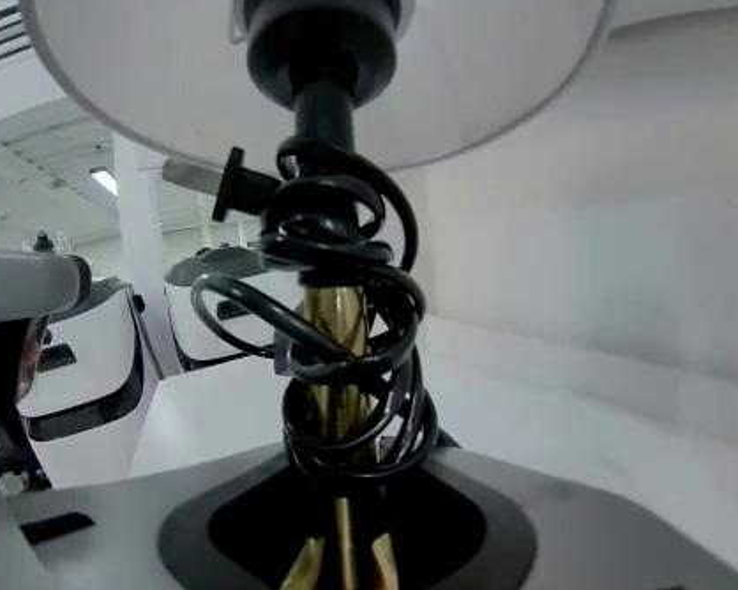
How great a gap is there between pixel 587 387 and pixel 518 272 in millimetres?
208

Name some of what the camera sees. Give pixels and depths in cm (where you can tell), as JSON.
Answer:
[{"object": "brass stem", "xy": [343, 401], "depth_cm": 7.3}, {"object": "black cord", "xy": [392, 295]}]

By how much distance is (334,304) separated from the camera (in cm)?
7.5

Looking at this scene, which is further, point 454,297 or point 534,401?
point 454,297

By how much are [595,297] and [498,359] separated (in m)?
0.195

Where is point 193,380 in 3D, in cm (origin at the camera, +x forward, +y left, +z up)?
(53.5, 41.6, -20.0)

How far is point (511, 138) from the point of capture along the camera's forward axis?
0.371m

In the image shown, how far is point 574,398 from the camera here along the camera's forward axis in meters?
0.333

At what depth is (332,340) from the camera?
73mm

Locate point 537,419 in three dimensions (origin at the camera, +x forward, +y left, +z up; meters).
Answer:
(0.309, -0.232, -0.165)

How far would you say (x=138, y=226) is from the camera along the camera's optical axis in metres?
1.293

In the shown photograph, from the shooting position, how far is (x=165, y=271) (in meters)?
1.436

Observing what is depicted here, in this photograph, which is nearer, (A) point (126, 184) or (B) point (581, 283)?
(B) point (581, 283)

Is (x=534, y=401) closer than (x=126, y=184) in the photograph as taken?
Yes

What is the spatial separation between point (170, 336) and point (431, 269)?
157.6cm

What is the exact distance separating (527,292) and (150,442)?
656 millimetres

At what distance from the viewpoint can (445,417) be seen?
1.135 feet

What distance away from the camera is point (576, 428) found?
0.275 metres
